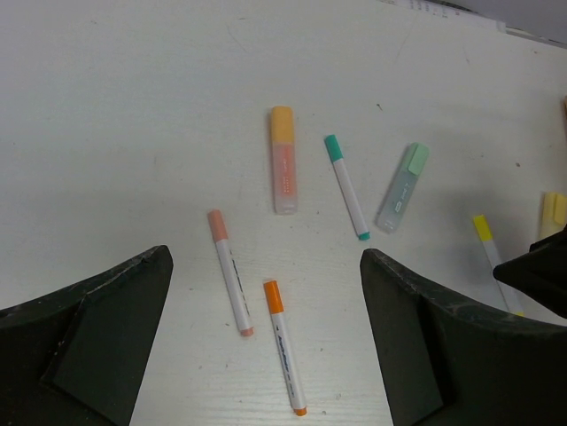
the green highlighter at column 396, row 201 est. width - 24 mm
the orange highlighter at column 282, row 114 breadth - 22 mm
the orange highlighter at column 282, row 114 observed depth - 374 mm
longest extent of the orange highlighter at column 282, row 114 - 119 mm
